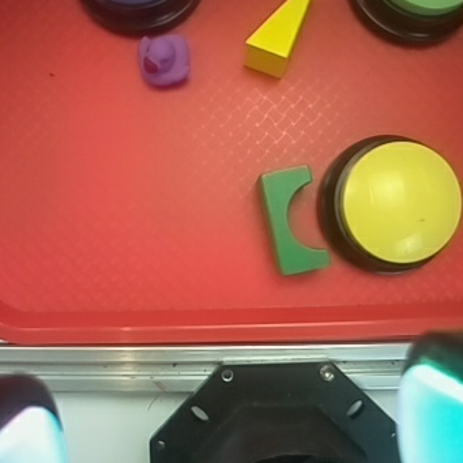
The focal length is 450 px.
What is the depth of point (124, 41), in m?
0.292
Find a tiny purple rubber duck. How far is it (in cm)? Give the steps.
Position in the image: (164, 56)
Endpoints: (164, 36), (164, 86)
Apparent size = 86 - 36 = 50 px
Physical size ≈ 2.9 cm
Depth = focal length × physical size / apparent size = 450 × 2.9 / 50 = 26.1 cm
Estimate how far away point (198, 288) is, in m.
0.286
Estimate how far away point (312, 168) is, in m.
0.290
